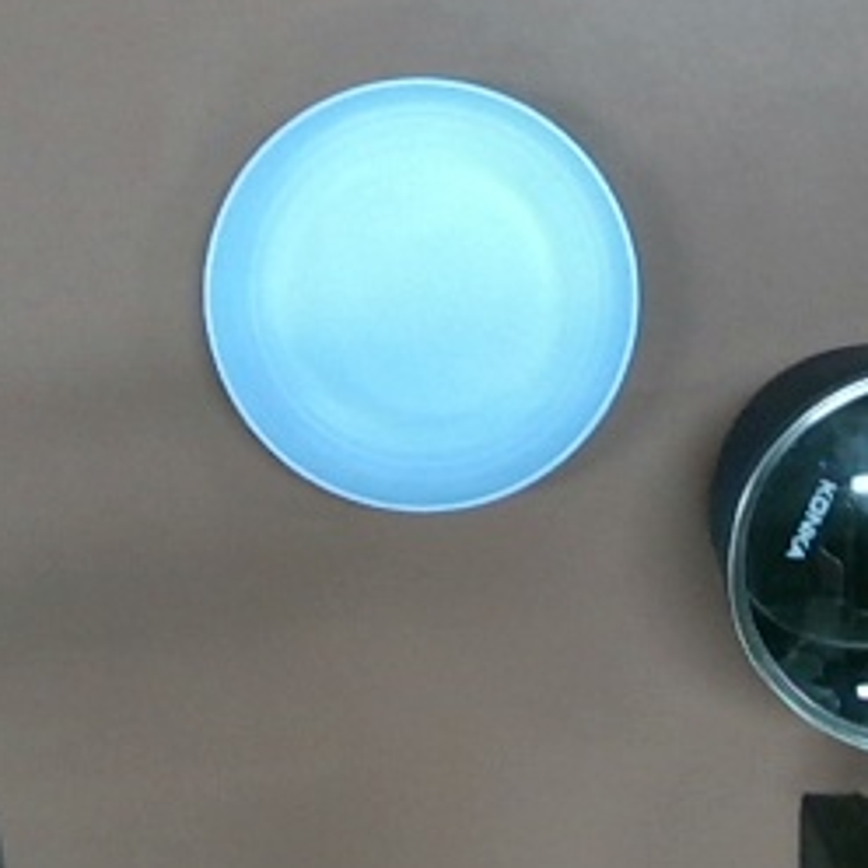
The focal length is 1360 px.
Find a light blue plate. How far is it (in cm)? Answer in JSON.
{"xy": [425, 264], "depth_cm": 63.9}
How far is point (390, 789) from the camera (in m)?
0.669
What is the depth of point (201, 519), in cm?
65.6
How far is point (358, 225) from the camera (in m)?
0.636
